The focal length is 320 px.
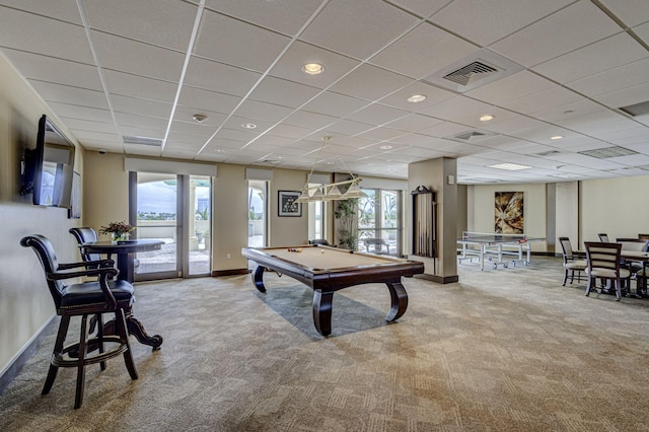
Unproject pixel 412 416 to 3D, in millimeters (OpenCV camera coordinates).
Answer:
(582, 1330, 2145)

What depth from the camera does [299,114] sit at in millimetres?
3857

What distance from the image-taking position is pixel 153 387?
2.48m

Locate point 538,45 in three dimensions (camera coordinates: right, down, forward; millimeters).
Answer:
(1519, -1210, 2287)

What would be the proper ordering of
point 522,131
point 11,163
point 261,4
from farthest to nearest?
1. point 522,131
2. point 11,163
3. point 261,4

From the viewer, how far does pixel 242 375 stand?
2676mm

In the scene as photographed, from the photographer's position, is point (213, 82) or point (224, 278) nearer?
point (213, 82)

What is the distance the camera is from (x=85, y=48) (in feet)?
7.70

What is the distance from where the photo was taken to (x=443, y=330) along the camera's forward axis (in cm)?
374

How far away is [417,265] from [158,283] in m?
4.98

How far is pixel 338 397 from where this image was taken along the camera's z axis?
2.37m

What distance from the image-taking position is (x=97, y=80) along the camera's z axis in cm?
292

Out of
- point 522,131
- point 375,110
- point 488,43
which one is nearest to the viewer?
point 488,43

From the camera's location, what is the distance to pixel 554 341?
3.42 meters

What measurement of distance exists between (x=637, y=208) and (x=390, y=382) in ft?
36.8

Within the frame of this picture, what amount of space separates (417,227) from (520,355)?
13.5 ft

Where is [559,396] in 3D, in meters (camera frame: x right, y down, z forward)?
(1.73, 1.33, 2.38)

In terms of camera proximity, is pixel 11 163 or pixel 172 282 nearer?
pixel 11 163

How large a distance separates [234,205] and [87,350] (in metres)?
4.75

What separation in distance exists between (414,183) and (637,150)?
3913mm

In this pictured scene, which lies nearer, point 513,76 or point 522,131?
point 513,76

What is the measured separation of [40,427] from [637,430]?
3.71 m

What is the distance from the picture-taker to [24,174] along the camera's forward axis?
2941 millimetres
